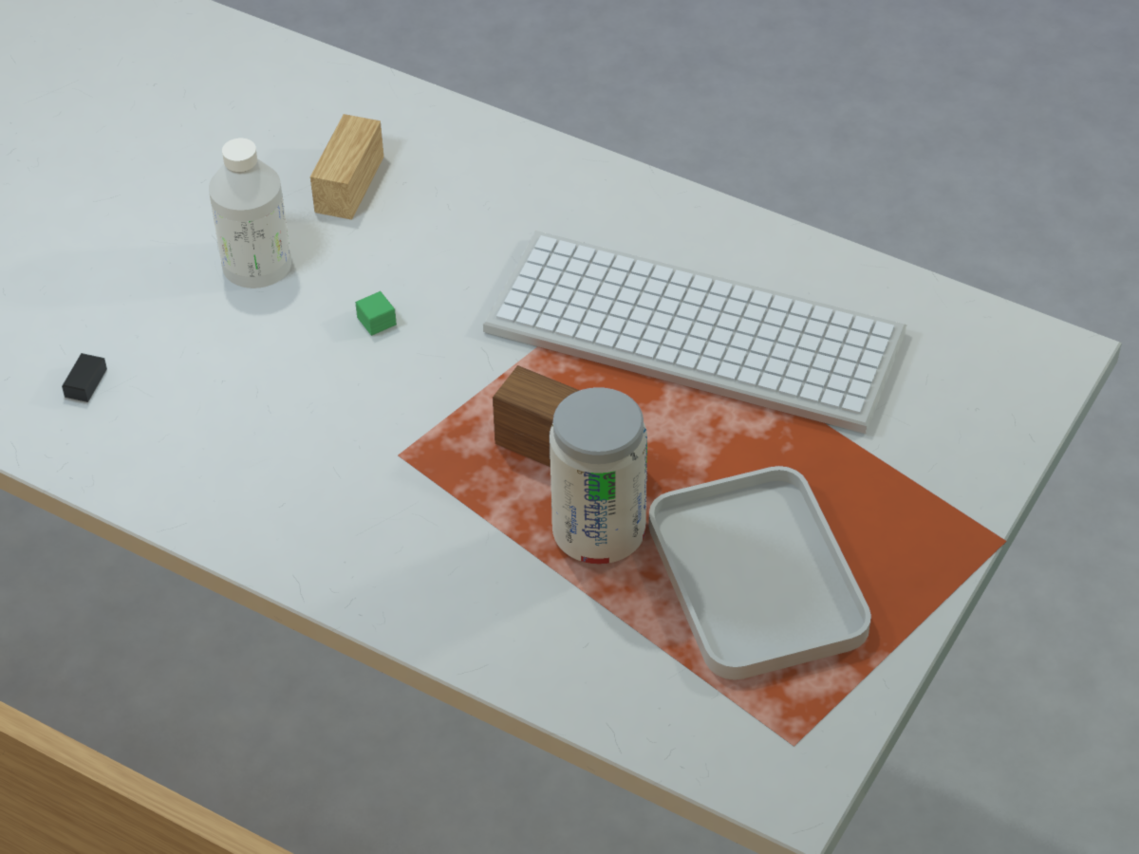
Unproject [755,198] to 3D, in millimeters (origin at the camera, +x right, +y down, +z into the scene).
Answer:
(266, -328, 3388)

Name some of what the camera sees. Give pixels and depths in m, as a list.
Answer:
- bottle (250, 217): 2.110 m

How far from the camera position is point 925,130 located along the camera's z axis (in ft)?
11.422

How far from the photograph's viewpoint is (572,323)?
211.8 cm

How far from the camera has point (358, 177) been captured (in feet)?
7.308

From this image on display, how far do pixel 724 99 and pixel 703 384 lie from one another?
153.2 centimetres

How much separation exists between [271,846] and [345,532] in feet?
1.413

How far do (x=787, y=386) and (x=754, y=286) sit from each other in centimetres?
12.9

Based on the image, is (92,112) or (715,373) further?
(92,112)

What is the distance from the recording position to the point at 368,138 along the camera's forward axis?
2243mm

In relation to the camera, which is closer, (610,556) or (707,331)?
(610,556)

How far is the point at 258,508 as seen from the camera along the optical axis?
2.001 meters

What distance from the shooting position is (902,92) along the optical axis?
3539 mm

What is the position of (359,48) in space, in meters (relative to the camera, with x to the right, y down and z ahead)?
(-0.323, -0.581, 3.623)

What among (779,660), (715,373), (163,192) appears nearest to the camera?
(779,660)

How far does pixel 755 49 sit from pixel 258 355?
5.489 feet

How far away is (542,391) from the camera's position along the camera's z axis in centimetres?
200.1

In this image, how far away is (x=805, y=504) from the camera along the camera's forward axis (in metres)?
1.991
